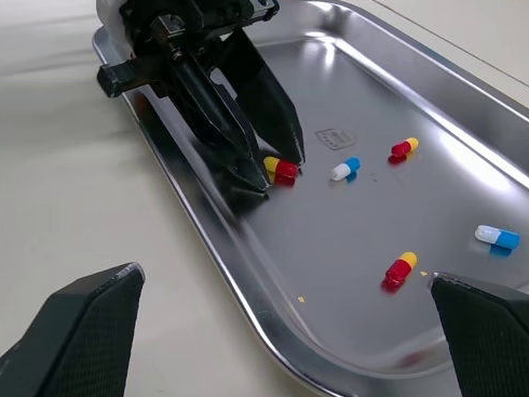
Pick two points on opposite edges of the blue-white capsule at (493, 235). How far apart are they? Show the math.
Real span ≈ 1.9 cm
Endpoints: (476, 231), (518, 242)
Span in the image = sqrt((518 - 476)^2 + (242 - 231)^2) = 43 px
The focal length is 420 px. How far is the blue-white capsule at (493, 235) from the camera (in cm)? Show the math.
Distance from the camera = focal length * real span / span in the image = 420 * 1.9 / 43 = 18.6 cm
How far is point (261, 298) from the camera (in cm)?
14.6
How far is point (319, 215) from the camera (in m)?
0.204
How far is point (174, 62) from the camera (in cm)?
19.2
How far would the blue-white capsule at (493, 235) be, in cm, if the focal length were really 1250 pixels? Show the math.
Distance from the camera = focal length * real span / span in the image = 1250 * 1.9 / 43 = 55.2 cm
